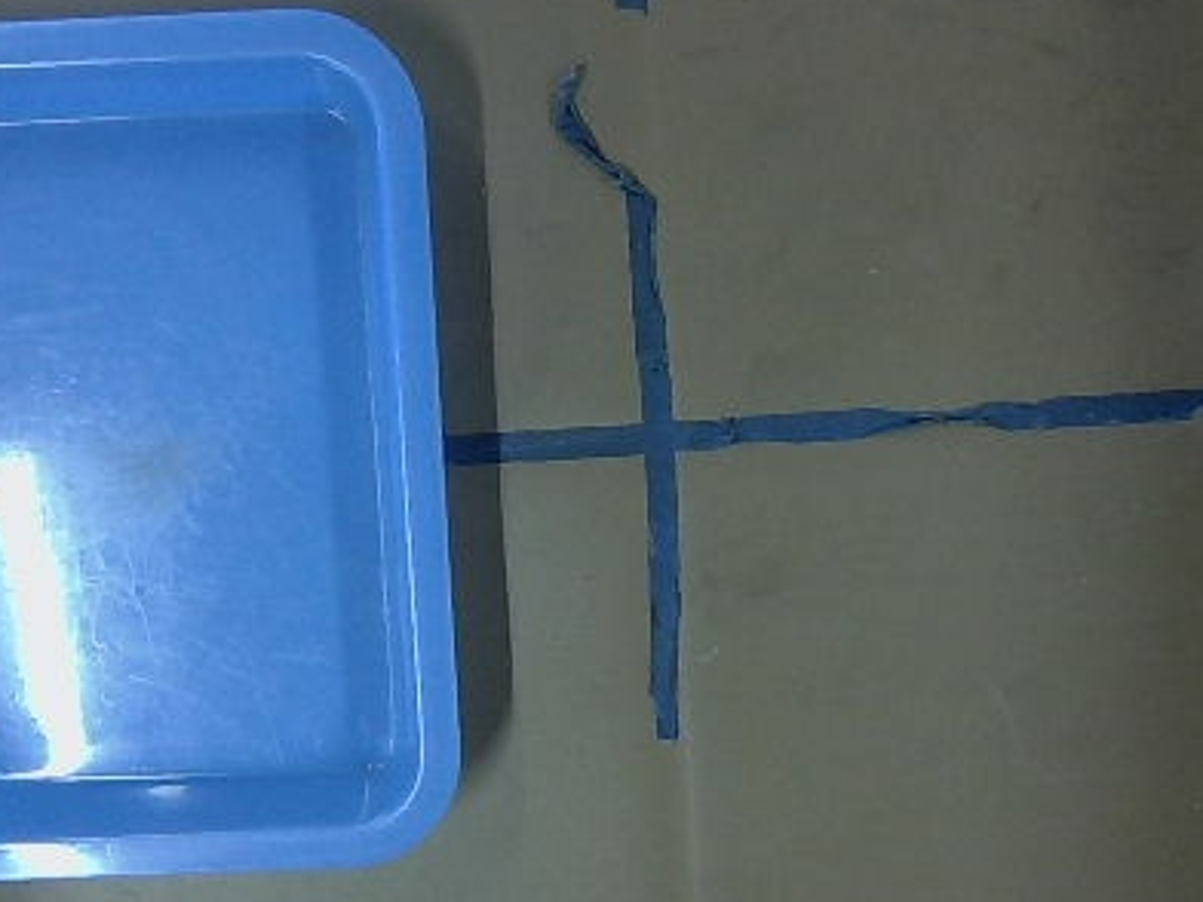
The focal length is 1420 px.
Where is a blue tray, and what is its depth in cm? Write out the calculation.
Position in the image: (32, 474)
Endpoints: (5, 25), (38, 874)
Size in the image = √((38 − 5)² + (874 − 25)²) = 850 px
Actual size ≈ 26.4 cm
Distance = focal length × actual size ÷ size in the image = 1420 × 26.4 ÷ 850 = 44.1 cm
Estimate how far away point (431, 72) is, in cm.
44.7
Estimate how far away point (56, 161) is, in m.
0.451
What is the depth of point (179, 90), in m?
0.441
